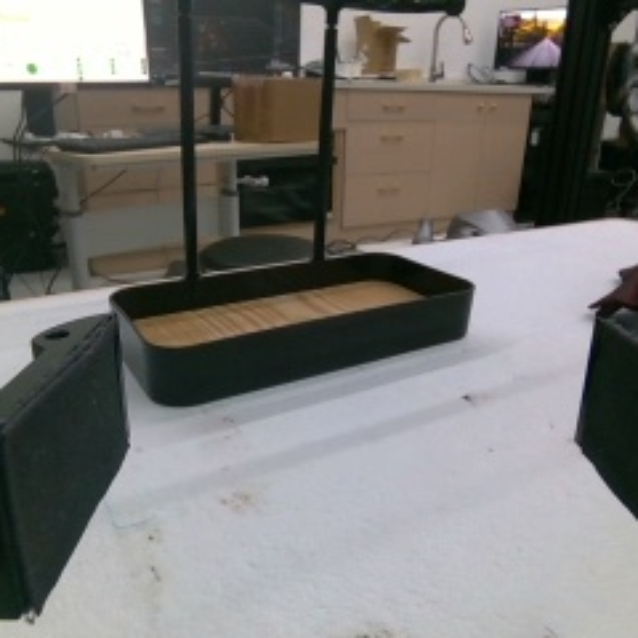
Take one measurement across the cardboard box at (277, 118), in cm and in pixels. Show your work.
Actual size ≈ 17.3 cm
Endpoints: (277, 78), (277, 142)
Size in pixels = 142 − 78 = 64 px
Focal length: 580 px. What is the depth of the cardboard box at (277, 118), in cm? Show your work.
Distance = focal length × actual size ÷ size in pixels = 580 × 17.3 ÷ 64 = 156.8 cm
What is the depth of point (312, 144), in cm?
176.7
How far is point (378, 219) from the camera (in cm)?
318.9
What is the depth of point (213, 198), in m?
2.07
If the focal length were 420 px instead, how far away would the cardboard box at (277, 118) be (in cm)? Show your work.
Distance = focal length × actual size ÷ size in pixels = 420 × 17.3 ÷ 64 = 113.5 cm
